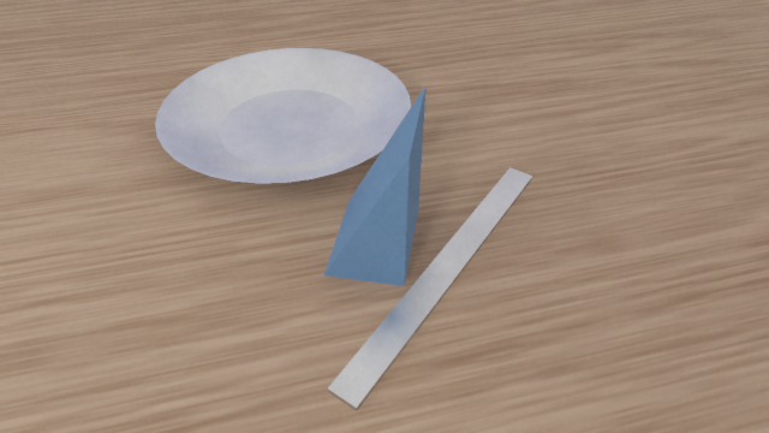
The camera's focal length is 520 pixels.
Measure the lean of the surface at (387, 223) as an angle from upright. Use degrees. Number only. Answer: 0
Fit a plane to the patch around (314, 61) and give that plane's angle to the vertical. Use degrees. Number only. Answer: 64
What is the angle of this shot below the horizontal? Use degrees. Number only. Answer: 43
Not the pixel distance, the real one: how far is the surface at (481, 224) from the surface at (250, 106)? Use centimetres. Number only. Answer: 19.4
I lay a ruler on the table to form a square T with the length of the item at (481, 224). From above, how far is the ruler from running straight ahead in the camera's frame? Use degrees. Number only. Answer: 56
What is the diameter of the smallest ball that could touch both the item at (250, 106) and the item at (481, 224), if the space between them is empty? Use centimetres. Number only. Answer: 6.5
